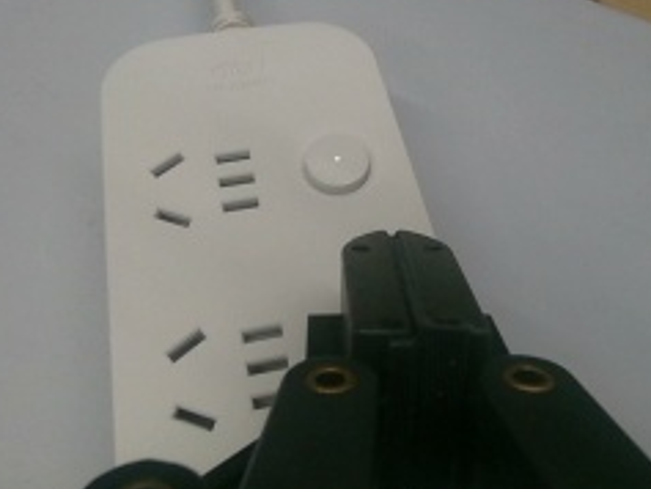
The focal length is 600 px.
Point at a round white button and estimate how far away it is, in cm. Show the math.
Pixel: (336, 157)
Edges: (303, 164), (369, 164)
Size in the image = 369 − 303 = 66 px
Physical size ≈ 1.4 cm
Depth = focal length × physical size ÷ size in the image = 600 × 1.4 ÷ 66 = 12.7 cm
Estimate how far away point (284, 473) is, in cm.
5.5
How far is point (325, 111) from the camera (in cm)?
13.8
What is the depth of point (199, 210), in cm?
12.4
